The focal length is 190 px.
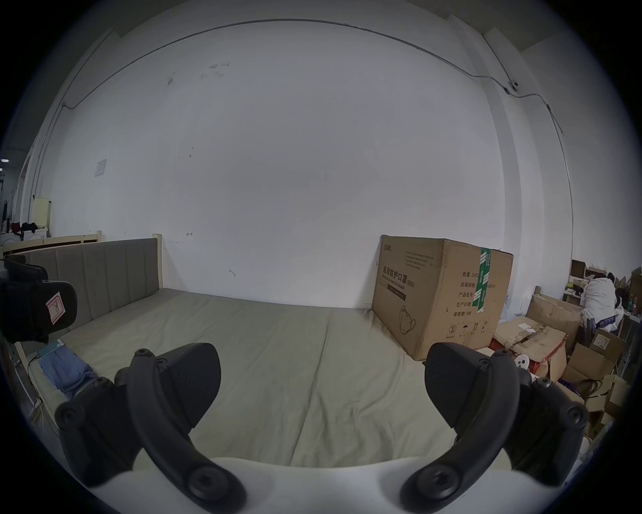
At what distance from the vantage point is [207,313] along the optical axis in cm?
83.5

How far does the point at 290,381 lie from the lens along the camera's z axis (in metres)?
0.491

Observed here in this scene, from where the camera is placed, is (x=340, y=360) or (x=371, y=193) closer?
(x=340, y=360)

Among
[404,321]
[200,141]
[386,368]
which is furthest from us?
[200,141]

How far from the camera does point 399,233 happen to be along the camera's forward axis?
1.187m

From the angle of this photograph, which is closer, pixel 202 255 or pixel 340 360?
pixel 340 360

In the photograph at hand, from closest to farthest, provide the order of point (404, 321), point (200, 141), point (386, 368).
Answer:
point (386, 368) → point (404, 321) → point (200, 141)

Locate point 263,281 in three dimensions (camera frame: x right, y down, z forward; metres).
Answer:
(-0.355, 0.149, 1.140)

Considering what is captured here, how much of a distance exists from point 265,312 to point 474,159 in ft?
6.535

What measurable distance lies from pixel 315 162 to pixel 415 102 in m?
1.006

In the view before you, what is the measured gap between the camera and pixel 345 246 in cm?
116.7

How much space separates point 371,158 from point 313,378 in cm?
122.9

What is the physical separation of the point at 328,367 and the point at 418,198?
117.0 centimetres

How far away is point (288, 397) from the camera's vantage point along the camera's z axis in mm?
427

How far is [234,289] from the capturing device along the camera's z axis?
1.125m

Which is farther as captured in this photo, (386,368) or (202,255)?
(202,255)

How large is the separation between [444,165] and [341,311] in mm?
1314

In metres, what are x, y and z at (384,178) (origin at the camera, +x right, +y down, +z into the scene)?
(0.416, -0.512, 1.127)

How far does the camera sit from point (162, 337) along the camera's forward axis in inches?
20.92

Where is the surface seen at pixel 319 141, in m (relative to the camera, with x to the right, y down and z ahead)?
(-0.009, -0.732, 1.061)

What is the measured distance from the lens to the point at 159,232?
3.336 feet

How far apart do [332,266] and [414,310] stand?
0.578m

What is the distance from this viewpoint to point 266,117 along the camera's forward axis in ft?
3.287
